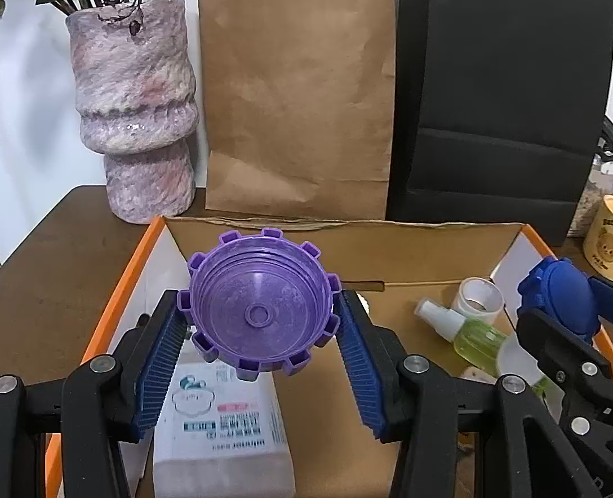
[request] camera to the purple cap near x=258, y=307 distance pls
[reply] 11.6 centimeters
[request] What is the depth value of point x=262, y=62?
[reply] 30.1 centimeters
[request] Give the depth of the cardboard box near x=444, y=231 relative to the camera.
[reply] 27.3 centimeters
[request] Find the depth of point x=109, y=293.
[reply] 27.2 centimeters
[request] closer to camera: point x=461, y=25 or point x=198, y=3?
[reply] Point x=461, y=25
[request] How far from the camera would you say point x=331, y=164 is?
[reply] 34.7 centimeters
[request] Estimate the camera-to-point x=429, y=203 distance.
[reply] 33.4 centimeters
